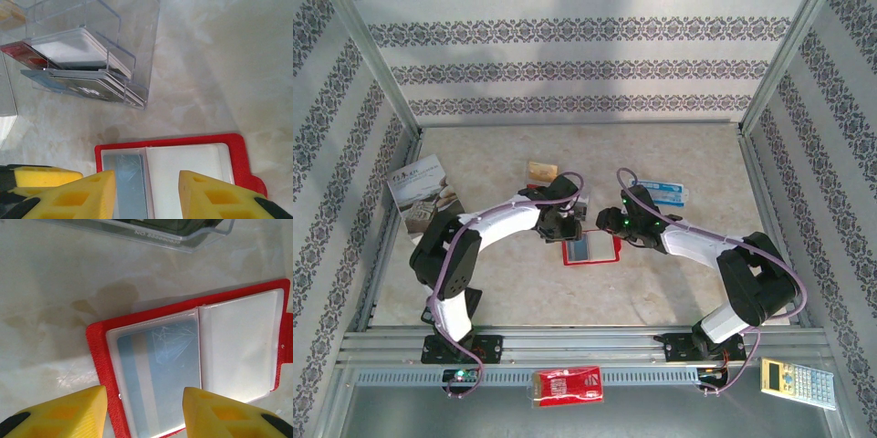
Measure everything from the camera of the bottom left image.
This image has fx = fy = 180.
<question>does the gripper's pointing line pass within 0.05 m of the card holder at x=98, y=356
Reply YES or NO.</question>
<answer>YES.</answer>
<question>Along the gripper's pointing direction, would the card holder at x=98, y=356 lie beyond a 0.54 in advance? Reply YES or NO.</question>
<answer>YES.</answer>
